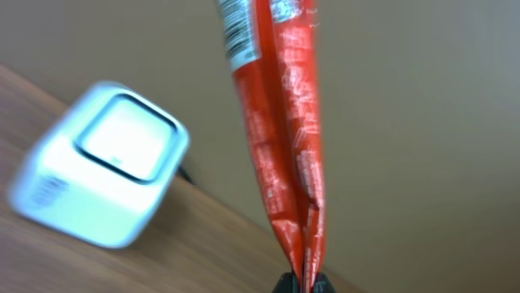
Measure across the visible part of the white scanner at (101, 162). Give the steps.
Real span ≈ 14.3 cm
Edges: (64, 232), (138, 94)
Apparent span = √((138 − 64)² + (232 − 94)²) = 157 px
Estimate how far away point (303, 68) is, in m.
0.082
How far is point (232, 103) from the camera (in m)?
0.380
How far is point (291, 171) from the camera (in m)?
0.085
